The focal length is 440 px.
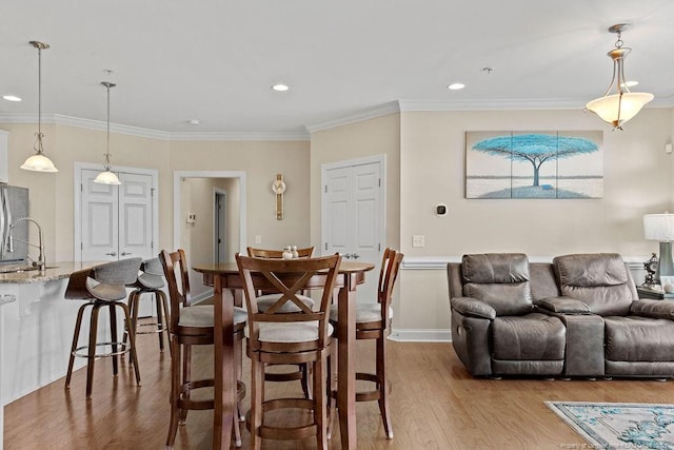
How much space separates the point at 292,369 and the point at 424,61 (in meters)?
2.85

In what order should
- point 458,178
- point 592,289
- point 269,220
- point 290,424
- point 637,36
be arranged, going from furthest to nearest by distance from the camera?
point 269,220 → point 458,178 → point 592,289 → point 637,36 → point 290,424

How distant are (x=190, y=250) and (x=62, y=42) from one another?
3779mm

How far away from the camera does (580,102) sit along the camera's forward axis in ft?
15.6

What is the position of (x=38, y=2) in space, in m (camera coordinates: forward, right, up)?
(2.72, -1.85, 1.38)

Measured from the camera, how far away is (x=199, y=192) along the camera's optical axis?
712 cm

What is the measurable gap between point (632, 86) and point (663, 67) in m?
0.53

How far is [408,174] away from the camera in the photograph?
16.1 feet

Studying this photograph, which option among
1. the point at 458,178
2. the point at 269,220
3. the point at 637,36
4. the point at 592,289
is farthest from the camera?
the point at 269,220

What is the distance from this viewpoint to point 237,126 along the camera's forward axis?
19.7 ft

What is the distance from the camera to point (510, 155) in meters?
4.79

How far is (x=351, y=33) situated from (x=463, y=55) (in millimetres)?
1021

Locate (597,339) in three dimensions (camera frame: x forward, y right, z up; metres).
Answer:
(3.49, 2.07, -0.91)

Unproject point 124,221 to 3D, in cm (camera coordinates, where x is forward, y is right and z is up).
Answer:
(596, -287, 4)

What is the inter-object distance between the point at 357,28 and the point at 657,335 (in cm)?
328

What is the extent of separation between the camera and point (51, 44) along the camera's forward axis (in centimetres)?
334

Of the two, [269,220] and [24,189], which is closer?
[24,189]

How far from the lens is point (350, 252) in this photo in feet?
17.7

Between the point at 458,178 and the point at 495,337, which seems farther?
the point at 458,178

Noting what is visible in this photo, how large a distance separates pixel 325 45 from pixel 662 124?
12.7ft

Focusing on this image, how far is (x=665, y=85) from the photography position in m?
4.35

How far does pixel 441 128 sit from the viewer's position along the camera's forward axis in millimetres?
4891

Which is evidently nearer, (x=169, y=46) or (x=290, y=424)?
(x=290, y=424)
